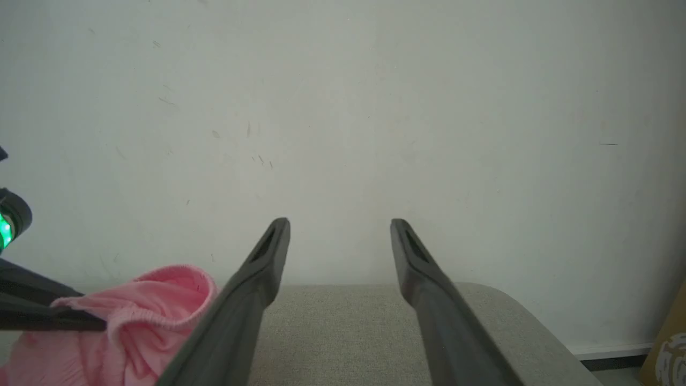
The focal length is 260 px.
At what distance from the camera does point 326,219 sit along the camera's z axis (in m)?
0.535

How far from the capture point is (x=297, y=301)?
408 millimetres

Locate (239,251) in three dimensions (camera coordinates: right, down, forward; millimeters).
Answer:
(-217, 126, 564)

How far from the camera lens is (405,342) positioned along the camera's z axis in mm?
320

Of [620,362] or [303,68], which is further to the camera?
[620,362]

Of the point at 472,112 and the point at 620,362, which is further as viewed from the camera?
the point at 620,362

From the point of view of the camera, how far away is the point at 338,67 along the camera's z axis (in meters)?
0.449

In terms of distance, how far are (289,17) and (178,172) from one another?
35.2 cm

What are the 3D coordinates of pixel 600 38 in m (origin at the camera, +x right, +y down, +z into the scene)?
(0.443, -0.262, 0.423)

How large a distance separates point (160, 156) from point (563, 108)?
75.0 centimetres

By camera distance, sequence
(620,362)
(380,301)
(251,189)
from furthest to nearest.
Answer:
(620,362)
(251,189)
(380,301)

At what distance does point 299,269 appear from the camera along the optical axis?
0.573 meters

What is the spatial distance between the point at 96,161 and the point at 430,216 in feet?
2.207

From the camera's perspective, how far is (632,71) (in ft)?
1.427

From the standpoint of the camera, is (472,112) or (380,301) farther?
(472,112)

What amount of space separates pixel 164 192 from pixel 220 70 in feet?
0.880

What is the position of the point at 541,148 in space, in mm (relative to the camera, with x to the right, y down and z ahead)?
(371, -82, 480)

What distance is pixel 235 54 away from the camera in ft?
1.469

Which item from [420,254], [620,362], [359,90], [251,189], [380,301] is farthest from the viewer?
[620,362]

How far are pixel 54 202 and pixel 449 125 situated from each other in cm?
82.5

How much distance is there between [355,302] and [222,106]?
40.6cm

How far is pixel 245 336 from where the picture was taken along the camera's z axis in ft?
0.227

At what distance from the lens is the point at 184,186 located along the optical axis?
52.2 centimetres
